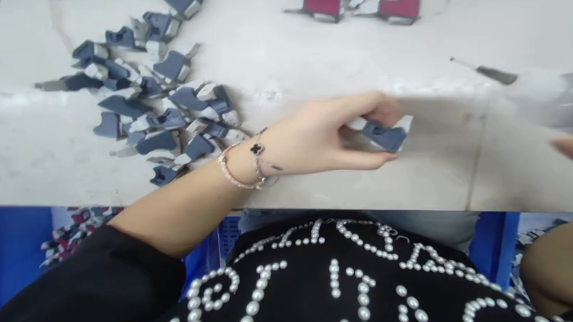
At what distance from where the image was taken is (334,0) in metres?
0.158

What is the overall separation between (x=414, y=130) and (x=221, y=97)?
0.668 ft

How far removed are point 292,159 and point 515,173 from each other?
0.793 ft

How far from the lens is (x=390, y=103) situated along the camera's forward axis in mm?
155

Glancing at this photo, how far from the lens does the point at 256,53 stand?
8.12 inches

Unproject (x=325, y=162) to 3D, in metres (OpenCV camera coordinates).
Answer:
(0.031, 0.001, 0.177)

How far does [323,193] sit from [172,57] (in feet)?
0.818

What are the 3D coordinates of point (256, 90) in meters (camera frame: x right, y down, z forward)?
(-0.032, -0.099, 0.225)

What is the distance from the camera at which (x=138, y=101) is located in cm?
25.2

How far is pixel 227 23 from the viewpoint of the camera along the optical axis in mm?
196

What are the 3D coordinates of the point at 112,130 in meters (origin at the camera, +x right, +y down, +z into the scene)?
(-0.187, -0.046, 0.253)

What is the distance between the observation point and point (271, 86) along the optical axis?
220 mm

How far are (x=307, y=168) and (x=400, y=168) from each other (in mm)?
123

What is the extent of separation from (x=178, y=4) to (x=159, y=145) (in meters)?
0.184

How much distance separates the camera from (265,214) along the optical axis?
1.291ft

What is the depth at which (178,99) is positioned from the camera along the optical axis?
0.228 m

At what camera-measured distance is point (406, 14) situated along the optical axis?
15.5cm

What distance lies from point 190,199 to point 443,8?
0.327 metres
